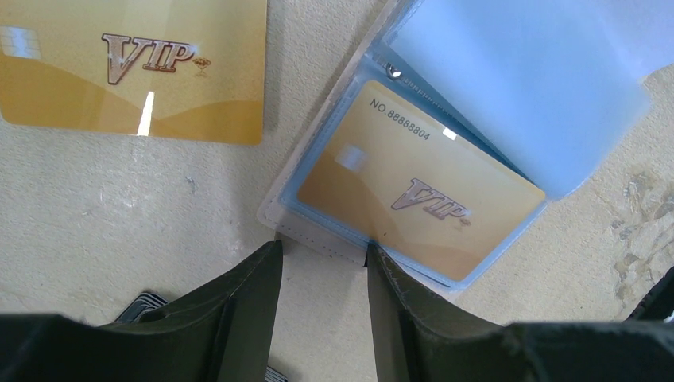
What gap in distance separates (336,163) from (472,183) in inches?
2.13

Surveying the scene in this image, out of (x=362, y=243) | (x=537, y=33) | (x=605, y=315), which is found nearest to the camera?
(x=537, y=33)

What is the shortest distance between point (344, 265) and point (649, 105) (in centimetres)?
14.7

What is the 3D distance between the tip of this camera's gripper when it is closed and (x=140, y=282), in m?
0.085

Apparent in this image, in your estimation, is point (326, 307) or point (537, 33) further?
point (326, 307)

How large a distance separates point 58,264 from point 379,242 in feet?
0.455

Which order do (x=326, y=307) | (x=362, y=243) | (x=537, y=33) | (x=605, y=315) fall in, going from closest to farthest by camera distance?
(x=537, y=33) → (x=362, y=243) → (x=326, y=307) → (x=605, y=315)

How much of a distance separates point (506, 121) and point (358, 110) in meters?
0.056

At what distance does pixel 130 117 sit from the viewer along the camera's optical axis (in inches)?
4.58

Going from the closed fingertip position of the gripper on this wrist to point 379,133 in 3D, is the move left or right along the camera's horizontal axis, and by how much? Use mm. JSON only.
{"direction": "right", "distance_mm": 21}

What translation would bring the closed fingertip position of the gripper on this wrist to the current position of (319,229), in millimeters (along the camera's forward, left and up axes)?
(2, 2, 9)

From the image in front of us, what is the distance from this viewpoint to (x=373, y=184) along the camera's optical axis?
0.133m

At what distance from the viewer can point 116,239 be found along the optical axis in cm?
14.4

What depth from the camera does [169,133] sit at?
0.392ft

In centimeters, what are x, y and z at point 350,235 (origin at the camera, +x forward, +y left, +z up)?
(14.6, -0.4, -1.8)

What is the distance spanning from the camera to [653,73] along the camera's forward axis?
0.138 metres

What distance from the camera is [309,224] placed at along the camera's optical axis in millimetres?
149

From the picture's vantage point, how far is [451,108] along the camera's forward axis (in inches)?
4.96

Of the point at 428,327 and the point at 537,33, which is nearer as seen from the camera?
the point at 428,327

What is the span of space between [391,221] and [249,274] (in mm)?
63

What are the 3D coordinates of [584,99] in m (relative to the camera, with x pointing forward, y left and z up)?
(0.127, -0.091, 0.035)

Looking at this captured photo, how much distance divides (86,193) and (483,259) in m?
0.168

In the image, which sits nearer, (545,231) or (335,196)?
(335,196)

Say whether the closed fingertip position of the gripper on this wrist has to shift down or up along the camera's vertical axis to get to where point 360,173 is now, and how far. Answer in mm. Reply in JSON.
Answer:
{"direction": "up", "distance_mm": 32}

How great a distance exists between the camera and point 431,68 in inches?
4.70

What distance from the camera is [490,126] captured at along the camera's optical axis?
12.8cm

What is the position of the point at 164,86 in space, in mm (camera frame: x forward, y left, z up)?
(114, 60, 36)
